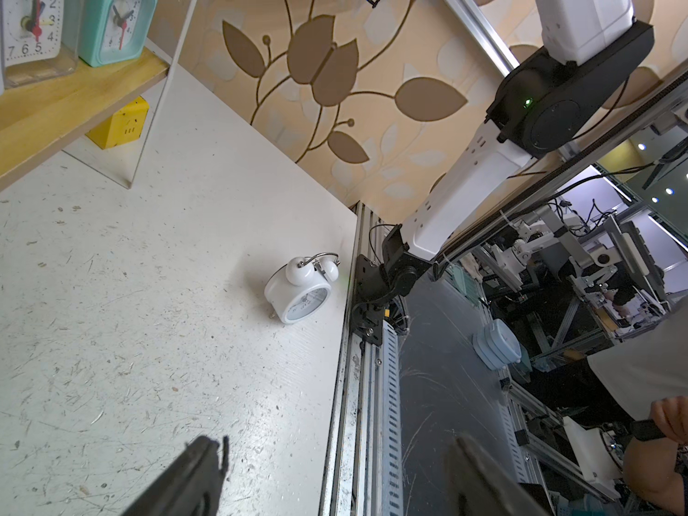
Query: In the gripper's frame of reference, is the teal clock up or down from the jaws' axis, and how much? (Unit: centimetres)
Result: 14.4 cm up
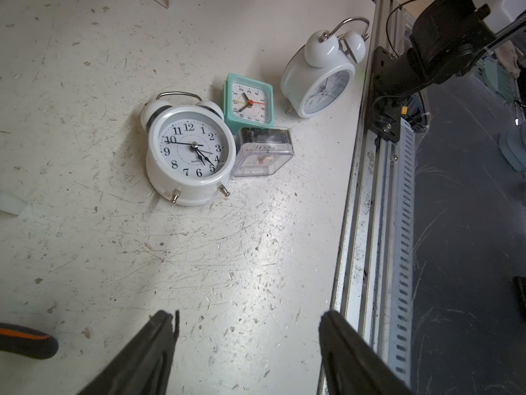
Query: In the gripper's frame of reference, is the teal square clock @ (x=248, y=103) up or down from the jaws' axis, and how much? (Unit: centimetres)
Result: 6.3 cm up
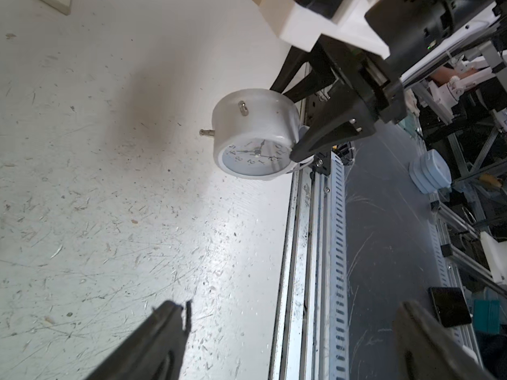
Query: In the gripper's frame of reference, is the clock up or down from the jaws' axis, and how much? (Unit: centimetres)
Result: 1.5 cm up
